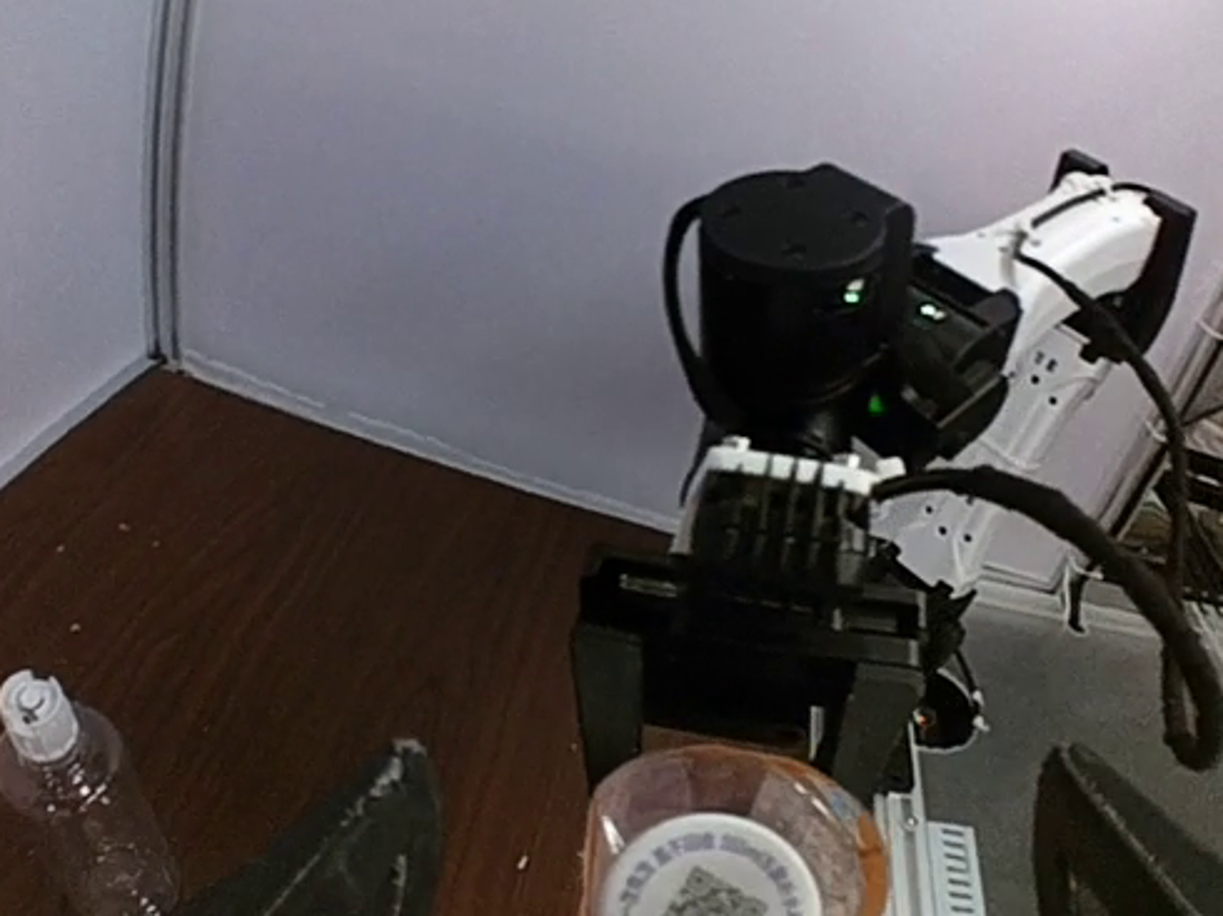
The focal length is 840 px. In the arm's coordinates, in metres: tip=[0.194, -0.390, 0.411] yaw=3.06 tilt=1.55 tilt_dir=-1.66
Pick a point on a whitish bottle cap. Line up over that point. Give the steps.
Whitish bottle cap: at (702, 872)
Where the gripper would land: (719, 836)
Error right in the image ≈ -0.002 m
Error up in the image ≈ -0.004 m
Image right, in the arm's axes = (cos(yaw), sin(yaw)) = (cos(3.06), sin(3.06)) = (-0.997, 0.082)
Image up, in the arm's axes = (-sin(yaw), cos(yaw)) = (-0.082, -0.997)
Move = error right * image right + error up * image up = -0.002 * (-0.997, 0.082) + (-0.004) * (-0.082, -0.997) = (0.002, 0.004) m
Target = tip + move = (0.194, -0.390) + (0.002, 0.004) = (0.196, -0.386) m
Length of the move = sqrt(0.002^2 + 0.004^2) = 0.004 m
Lined up before the move (within 0.02 m)? 0.004 < 0.02, so yes
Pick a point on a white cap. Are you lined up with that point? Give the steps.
White cap: at (38, 712)
Where the gripper would land: (719, 836)
Error right in the image ≈ -0.240 m
Error up in the image ≈ 0.094 m
Image right, in the arm's axes = (cos(yaw), sin(yaw)) = (cos(3.06), sin(3.06)) = (-0.997, 0.082)
Image up, in the arm's axes = (-sin(yaw), cos(yaw)) = (-0.082, -0.997)
Move = error right * image right + error up * image up = -0.240 * (-0.997, 0.082) + 0.094 * (-0.082, -0.997) = (0.232, -0.113) m
Target = tip + move = (0.194, -0.390) + (0.232, -0.113) = (0.426, -0.503) m
Length of the move = sqrt(0.232^2 + (-0.113)^2) = 0.258 m
Lined up (within 0.02 m)? 0.258 >= 0.02, so no
